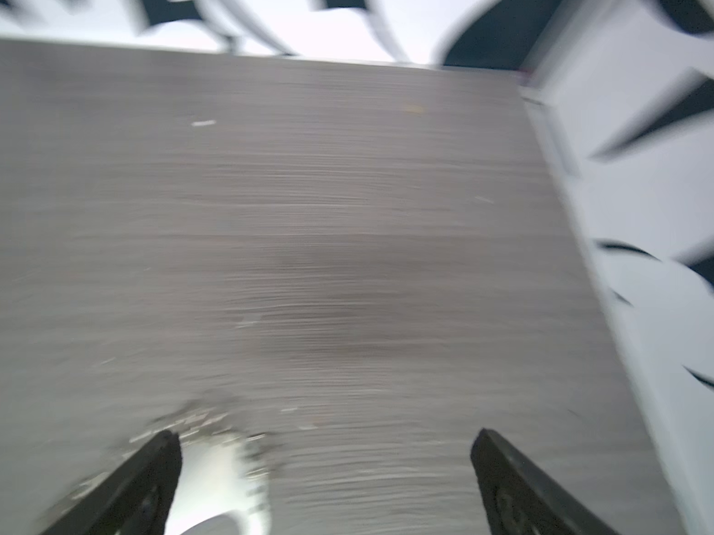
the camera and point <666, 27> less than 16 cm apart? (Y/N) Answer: N
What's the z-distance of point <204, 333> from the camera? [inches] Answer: 9.3 in
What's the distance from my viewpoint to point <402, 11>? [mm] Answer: 387 mm
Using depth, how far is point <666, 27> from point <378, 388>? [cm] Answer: 43.6 cm
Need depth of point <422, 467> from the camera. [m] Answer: 0.231 m
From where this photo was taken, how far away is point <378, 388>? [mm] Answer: 247 mm
